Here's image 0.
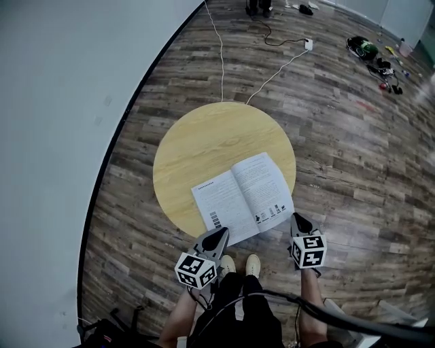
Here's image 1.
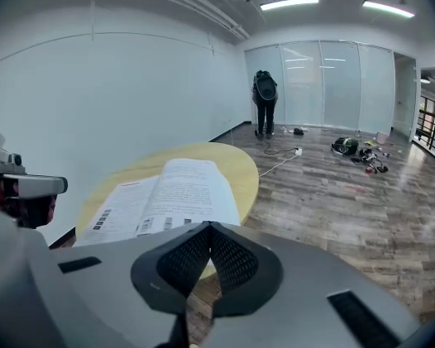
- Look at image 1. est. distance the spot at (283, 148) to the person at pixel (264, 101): 1.02 m
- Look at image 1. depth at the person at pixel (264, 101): 2.16 m
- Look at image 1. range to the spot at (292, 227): 0.88 m
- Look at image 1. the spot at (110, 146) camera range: 1.17 m
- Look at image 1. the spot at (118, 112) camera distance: 1.13 m
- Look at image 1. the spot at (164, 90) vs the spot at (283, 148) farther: The spot at (283, 148)
